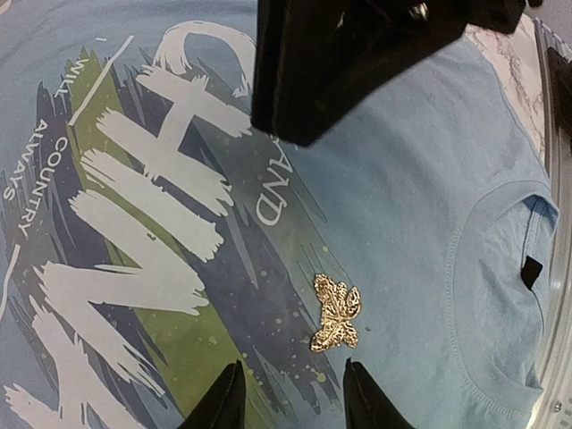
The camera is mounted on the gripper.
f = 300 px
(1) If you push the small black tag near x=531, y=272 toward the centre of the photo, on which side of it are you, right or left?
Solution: Right
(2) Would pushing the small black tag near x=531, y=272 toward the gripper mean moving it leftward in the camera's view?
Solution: Yes
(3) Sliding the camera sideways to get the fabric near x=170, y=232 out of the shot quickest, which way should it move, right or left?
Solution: Right
